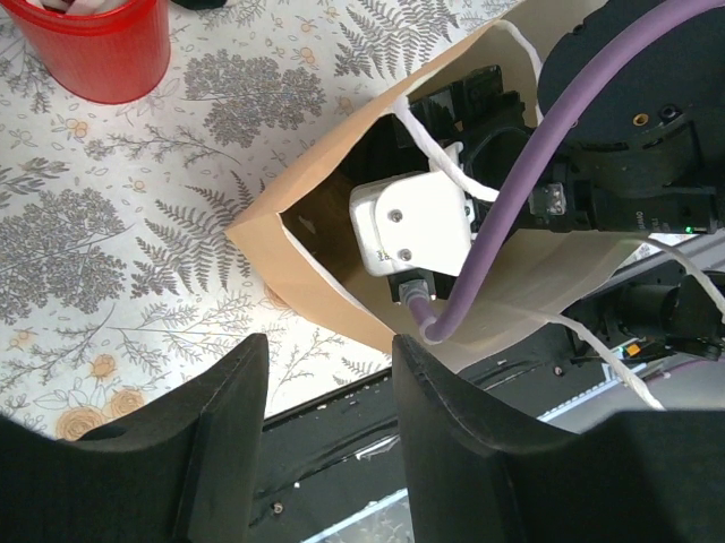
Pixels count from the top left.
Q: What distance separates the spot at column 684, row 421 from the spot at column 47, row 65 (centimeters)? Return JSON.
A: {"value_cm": 45.2}
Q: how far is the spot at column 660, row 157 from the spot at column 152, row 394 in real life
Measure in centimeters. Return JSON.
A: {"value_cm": 41.5}
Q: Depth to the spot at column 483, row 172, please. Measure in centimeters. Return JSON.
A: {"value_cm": 25.6}
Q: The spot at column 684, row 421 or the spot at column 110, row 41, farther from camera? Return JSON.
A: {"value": "spot at column 110, row 41"}
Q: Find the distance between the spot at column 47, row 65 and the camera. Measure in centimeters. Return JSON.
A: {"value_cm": 36.0}
